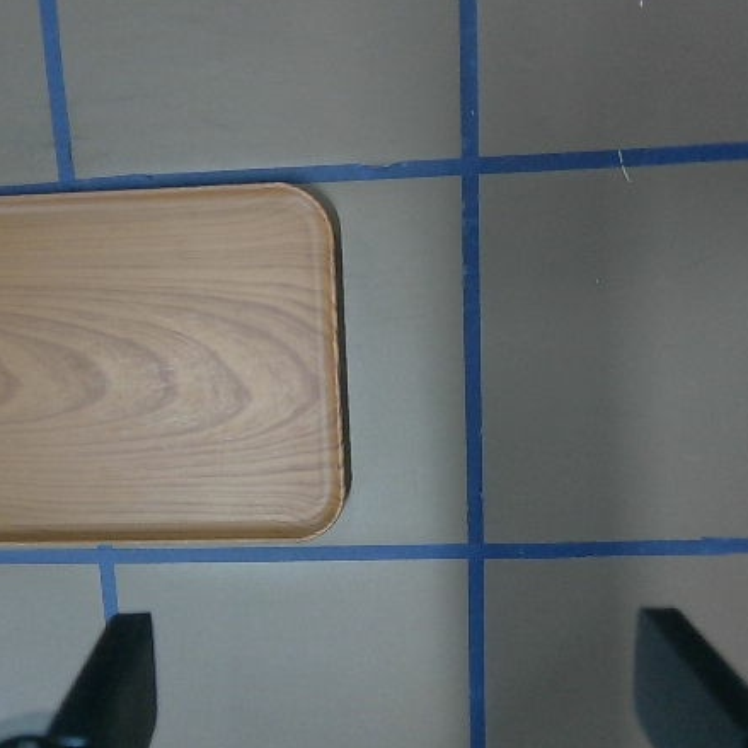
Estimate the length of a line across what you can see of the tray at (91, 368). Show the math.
True span: about 22.3 cm
Edges: (85, 195), (101, 540)
Span in the image = sqrt((101 - 85)^2 + (540 - 195)^2) = 345 px
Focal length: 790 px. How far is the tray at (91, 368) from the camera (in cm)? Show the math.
Distance = focal length * true span / span in the image = 790 * 22.3 / 345 = 51.1 cm
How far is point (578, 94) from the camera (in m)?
0.45
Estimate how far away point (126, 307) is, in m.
0.49
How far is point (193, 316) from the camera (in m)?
0.48
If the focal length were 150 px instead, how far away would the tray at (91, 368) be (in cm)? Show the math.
Distance = focal length * true span / span in the image = 150 * 22.3 / 345 = 9.7 cm
